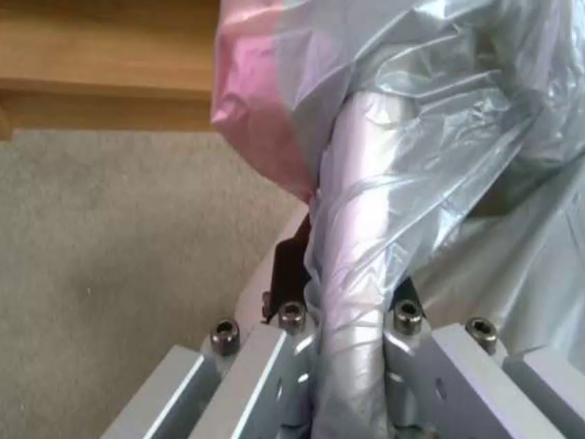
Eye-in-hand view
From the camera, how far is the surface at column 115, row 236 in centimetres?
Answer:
38.9
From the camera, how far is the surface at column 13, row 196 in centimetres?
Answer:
37.9
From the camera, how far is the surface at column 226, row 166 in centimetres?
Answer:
47.3
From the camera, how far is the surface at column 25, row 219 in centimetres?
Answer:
37.1
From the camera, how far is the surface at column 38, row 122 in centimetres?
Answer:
41.5
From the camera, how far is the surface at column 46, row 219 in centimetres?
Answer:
37.7
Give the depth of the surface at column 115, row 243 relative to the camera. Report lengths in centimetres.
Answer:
38.5
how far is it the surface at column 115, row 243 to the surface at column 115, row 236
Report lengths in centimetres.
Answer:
0.8
